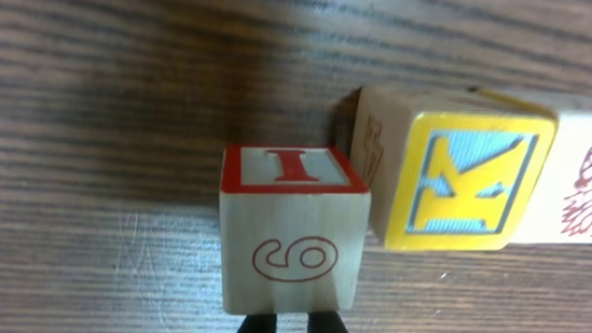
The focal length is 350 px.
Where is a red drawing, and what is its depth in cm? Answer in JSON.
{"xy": [315, 249], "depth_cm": 7.1}
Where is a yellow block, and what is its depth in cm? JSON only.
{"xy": [476, 153], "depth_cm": 6.6}
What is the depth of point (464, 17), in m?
0.084
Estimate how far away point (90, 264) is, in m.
0.102
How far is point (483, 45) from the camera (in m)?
0.088
